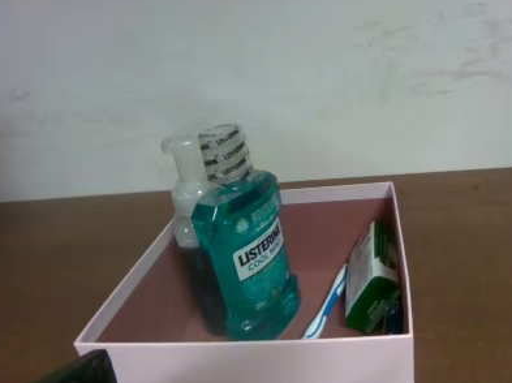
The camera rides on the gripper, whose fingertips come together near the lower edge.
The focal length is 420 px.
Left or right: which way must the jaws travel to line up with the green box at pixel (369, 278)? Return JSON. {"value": "right"}
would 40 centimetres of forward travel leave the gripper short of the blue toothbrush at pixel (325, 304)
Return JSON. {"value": false}
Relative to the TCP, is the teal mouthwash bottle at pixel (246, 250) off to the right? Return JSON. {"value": false}
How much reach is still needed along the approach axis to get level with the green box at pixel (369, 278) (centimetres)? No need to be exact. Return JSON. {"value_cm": 20}
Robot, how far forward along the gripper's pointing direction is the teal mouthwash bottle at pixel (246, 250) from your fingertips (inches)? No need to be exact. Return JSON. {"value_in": 8}
